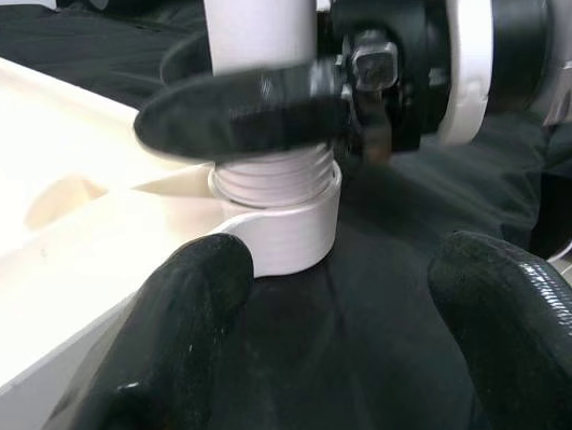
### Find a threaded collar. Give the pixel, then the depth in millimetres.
<276, 182>, 147 mm

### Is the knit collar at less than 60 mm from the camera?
I'd need a view that shows the knit collar, and this one doesn't.

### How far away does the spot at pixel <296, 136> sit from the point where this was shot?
126 mm.

